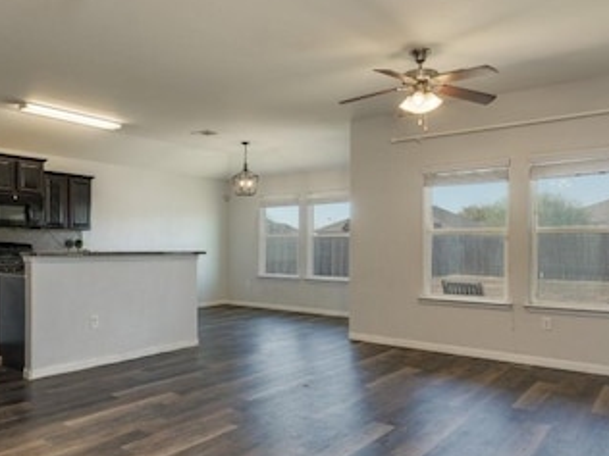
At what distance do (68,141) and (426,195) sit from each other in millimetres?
4878

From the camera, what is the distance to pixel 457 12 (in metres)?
3.64

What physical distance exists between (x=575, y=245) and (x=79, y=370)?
490cm

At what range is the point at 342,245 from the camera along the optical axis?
9053 mm

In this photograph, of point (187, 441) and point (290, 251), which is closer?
point (187, 441)

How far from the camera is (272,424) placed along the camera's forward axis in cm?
342

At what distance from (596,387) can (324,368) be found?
230 centimetres

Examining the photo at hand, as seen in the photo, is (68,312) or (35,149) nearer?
(68,312)

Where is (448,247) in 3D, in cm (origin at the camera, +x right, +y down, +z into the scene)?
(157, 23, 604)

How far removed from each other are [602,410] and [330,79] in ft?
11.4

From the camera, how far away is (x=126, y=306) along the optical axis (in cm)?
518

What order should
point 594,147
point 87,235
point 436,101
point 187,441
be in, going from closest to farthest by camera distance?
point 187,441 → point 436,101 → point 594,147 → point 87,235

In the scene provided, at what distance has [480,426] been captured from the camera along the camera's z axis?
3.55 metres

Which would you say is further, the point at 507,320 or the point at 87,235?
the point at 87,235

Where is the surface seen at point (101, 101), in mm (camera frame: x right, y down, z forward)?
(-2209, -1359, 5420)

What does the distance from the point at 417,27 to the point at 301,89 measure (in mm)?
1602

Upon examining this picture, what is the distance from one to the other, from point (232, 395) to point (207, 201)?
643 cm

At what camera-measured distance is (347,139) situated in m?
7.56

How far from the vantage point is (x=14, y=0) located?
3200 mm

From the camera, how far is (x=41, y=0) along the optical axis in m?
3.22

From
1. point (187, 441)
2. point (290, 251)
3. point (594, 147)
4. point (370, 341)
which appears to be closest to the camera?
point (187, 441)

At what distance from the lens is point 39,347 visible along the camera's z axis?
4367 millimetres

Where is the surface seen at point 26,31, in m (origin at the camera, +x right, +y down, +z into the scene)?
(-2.06, -1.44, 3.66)
